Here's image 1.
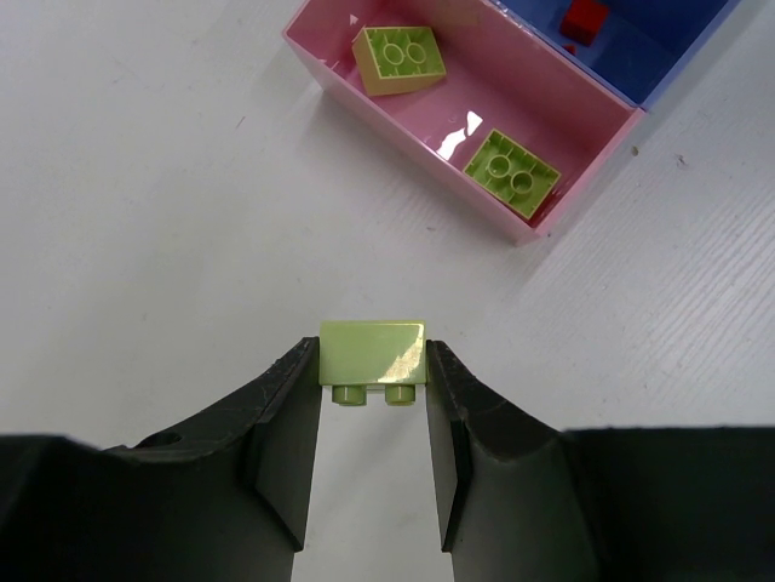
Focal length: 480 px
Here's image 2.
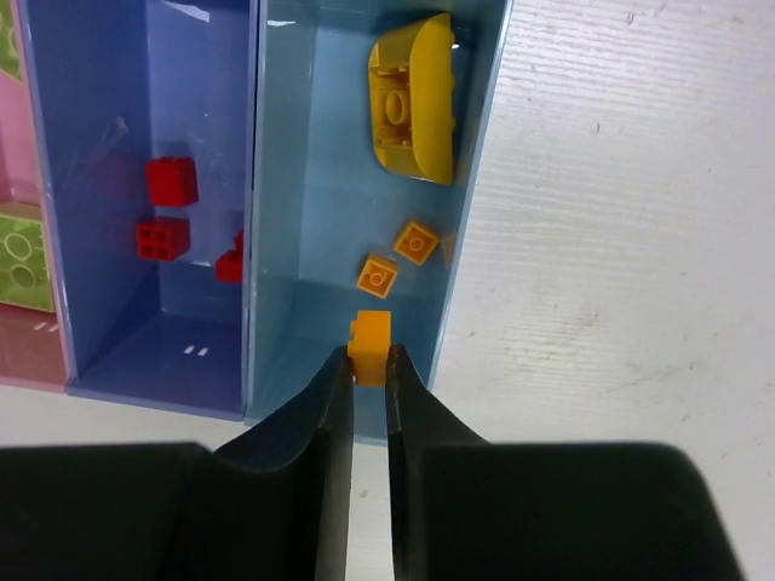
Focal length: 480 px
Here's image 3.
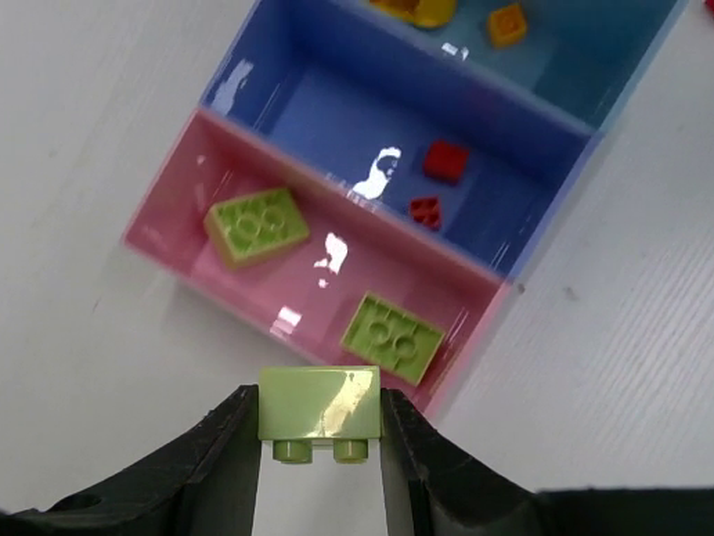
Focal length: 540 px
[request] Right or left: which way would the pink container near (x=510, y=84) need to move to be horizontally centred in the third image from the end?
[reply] left
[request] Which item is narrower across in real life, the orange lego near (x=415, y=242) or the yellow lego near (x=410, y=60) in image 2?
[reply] the orange lego
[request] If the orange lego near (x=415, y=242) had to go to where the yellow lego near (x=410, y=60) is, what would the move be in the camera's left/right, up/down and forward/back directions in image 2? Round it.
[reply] left by 0.01 metres, then up by 0.06 metres, then back by 0.06 metres
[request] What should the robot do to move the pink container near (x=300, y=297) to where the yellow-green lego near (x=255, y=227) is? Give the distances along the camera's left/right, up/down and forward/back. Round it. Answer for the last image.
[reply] left by 0.02 metres, then up by 0.04 metres, then back by 0.02 metres
